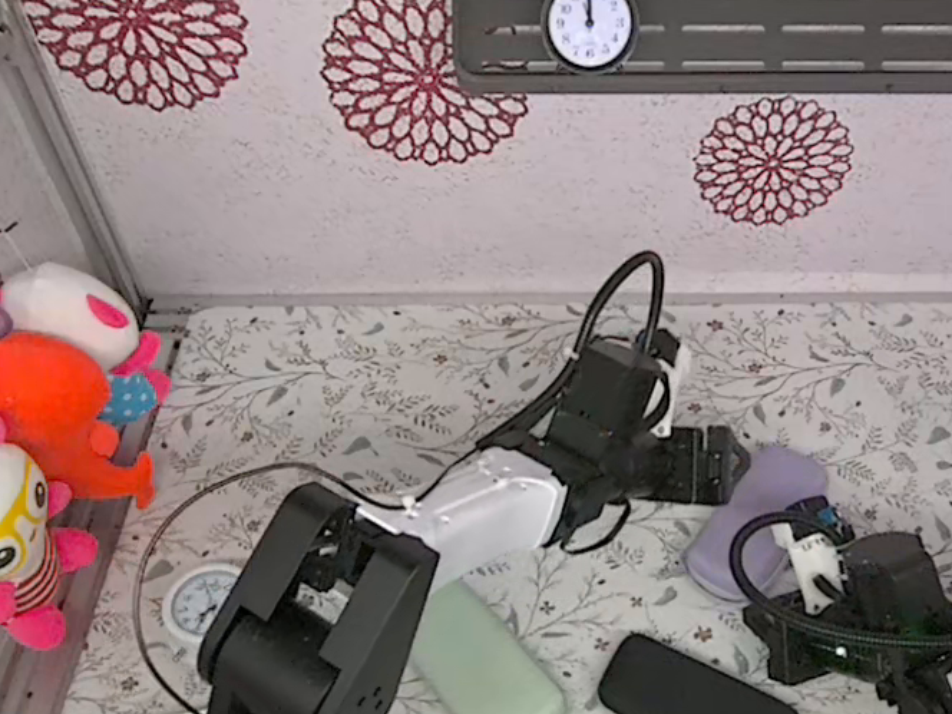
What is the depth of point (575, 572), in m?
1.013
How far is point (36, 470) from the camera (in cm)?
86.9
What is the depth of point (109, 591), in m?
1.006
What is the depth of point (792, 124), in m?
1.115
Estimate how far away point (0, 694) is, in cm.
98.5
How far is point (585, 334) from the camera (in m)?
0.804
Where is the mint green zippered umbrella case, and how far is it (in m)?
(505, 694), 0.910 m
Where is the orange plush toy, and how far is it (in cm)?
(19, 387), 91.6 cm
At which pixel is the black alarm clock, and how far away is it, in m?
(591, 23), 0.920 m
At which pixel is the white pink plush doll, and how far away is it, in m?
(50, 300), 0.961 m
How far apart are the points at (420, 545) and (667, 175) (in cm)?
69.7
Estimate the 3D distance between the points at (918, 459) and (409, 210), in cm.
61.4
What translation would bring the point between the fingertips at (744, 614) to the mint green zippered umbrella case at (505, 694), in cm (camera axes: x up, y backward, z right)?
-5.6, 6.2, -21.3
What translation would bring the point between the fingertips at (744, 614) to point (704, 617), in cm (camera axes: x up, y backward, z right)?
-0.6, -1.6, -3.5
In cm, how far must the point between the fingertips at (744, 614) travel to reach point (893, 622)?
20.6
